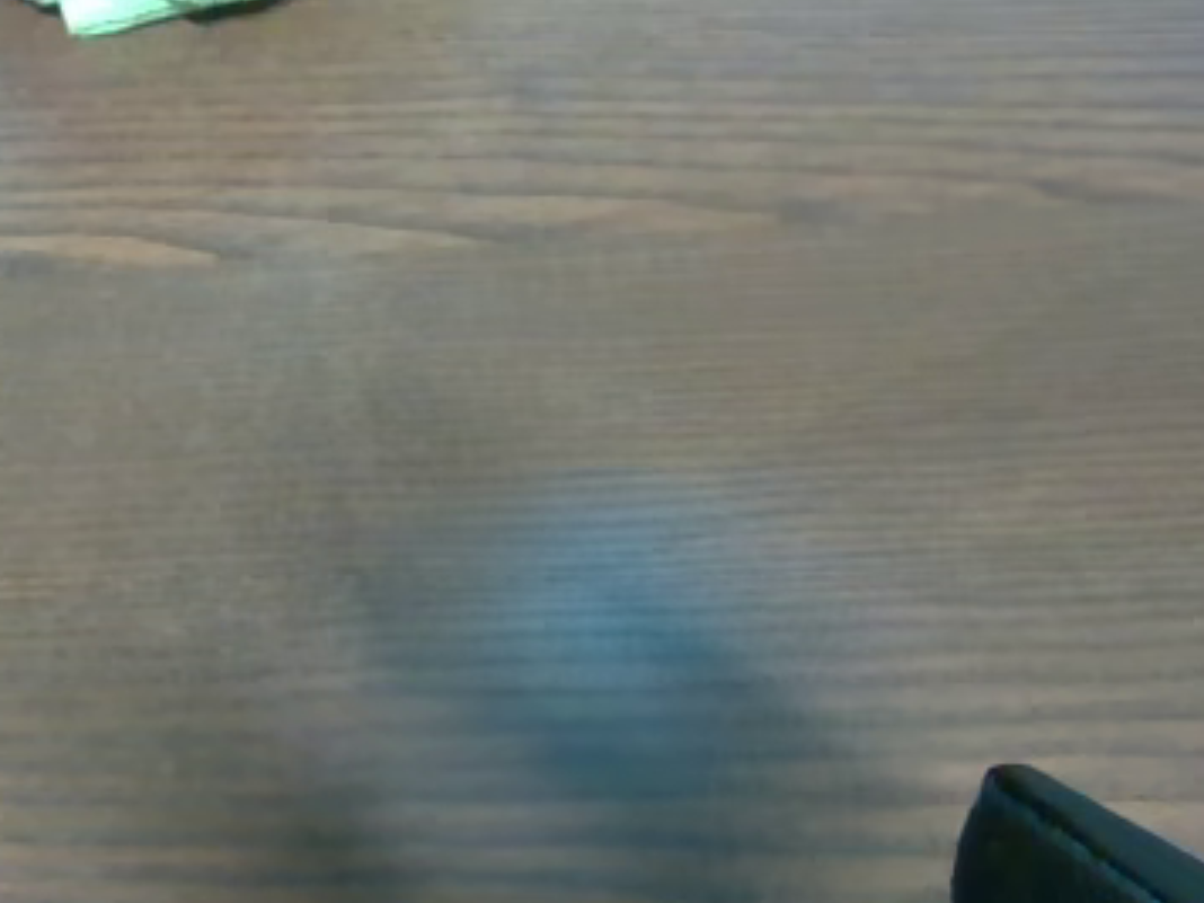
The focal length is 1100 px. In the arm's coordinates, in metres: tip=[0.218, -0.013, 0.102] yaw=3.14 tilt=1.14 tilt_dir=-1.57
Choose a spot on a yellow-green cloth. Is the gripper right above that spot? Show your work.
Yellow-green cloth: at (109, 1)
Going straight down, the gripper lands: below the picture
Offset right in the picture ~ -0.113 m
Offset up in the picture ~ 0.312 m
Picture right, in the arm's axes = (cos(yaw), sin(yaw)) = (cos(3.14), sin(3.14)) = (-1.000, 0.002)
Picture up, in the arm's axes = (-sin(yaw), cos(yaw)) = (-0.002, -1.000)
Move = offset right * picture right + offset up * picture up = -0.113 * (-1.000, 0.002) + 0.312 * (-0.002, -1.000) = (0.112, -0.312) m
Target = tip + move = (0.218, -0.013) + (0.112, -0.312) = (0.330, -0.325) m
Distance to move = sqrt(0.112**2 + (-0.312)**2) = 0.331 m
Lined up (within 0.02 m)? 0.331 >= 0.02, so no
